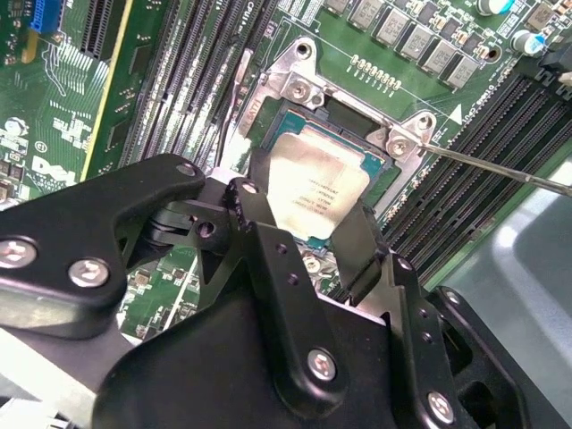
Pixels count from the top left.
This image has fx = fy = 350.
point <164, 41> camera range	5.1 inches
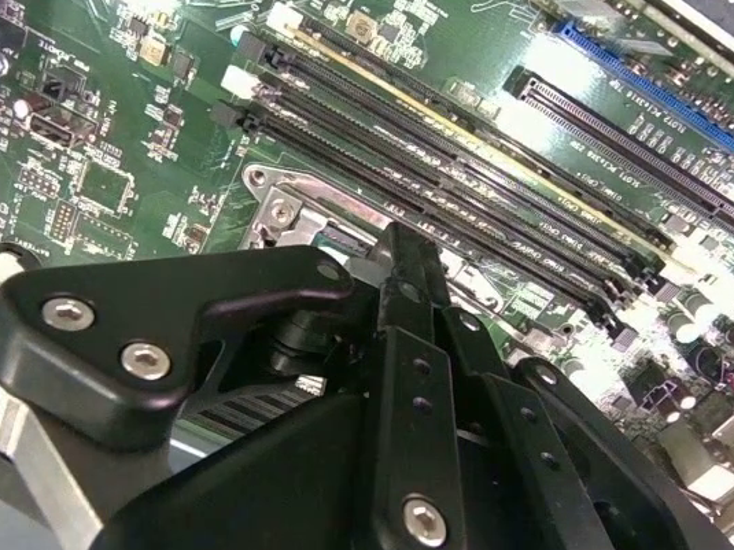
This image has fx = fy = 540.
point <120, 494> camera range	2.5 inches
